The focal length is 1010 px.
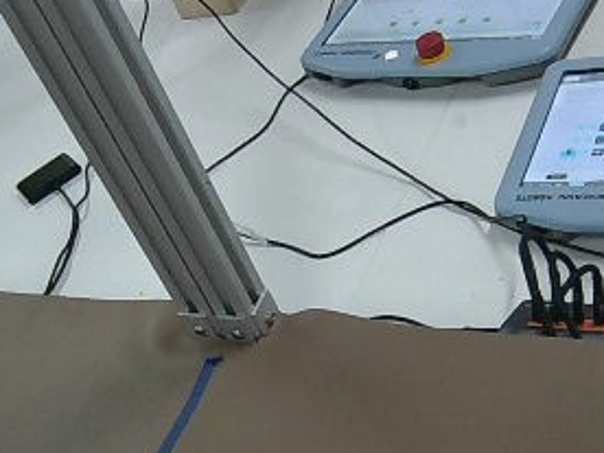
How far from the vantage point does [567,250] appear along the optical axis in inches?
32.38

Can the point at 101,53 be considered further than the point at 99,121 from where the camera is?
No

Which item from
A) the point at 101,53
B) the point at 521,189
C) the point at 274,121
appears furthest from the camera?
the point at 274,121

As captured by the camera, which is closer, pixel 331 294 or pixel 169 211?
pixel 169 211

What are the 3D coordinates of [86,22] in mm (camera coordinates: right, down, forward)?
(-118, -111, 563)

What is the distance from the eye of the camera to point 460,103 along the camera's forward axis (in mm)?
1043

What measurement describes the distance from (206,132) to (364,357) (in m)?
0.56

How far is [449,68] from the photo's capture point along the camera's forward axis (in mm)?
1044

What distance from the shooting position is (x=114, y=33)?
577mm

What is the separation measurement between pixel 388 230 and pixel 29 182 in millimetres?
489

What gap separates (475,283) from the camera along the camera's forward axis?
84.1cm

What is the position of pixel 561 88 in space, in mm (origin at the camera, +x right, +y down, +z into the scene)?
(237, -125, 952)

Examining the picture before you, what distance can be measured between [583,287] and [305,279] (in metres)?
0.27

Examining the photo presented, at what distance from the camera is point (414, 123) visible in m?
1.04

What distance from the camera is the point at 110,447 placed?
689 millimetres

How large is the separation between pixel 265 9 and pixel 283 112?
252mm

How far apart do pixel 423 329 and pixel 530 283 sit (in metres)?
0.13

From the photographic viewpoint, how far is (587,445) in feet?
1.85

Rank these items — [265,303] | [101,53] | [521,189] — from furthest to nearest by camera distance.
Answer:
[521,189] > [265,303] > [101,53]

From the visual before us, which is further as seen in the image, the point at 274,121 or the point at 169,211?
the point at 274,121

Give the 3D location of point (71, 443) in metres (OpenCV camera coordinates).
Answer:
(-0.165, 0.154, 0.705)

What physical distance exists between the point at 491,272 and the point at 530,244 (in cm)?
4.0

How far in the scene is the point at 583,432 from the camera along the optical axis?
57.1 centimetres
